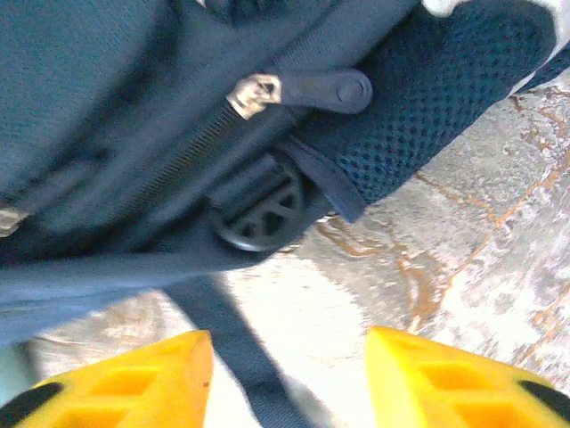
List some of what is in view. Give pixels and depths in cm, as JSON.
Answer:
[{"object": "dark strap", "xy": [227, 342], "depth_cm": 18.7}]

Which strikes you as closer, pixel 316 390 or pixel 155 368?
pixel 155 368

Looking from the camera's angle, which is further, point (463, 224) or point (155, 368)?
point (463, 224)

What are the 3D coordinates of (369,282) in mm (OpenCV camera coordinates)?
(40, 33, 169)

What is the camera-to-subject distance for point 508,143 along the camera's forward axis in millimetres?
156

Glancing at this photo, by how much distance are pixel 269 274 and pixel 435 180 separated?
9.4 centimetres

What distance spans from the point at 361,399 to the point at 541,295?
3.65 inches

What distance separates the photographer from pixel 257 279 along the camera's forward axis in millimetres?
186

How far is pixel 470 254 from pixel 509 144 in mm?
53

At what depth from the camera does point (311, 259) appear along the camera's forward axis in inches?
7.01

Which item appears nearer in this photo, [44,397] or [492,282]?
[44,397]

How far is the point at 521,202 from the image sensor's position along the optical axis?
5.98 inches

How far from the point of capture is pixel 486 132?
6.25 inches

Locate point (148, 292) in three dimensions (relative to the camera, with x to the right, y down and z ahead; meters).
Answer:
(-0.082, 0.047, 0.205)

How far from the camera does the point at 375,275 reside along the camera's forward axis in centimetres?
16.8

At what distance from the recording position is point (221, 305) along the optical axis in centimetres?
19.0

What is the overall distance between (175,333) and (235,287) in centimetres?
4.6

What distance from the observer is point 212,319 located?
19.1 centimetres
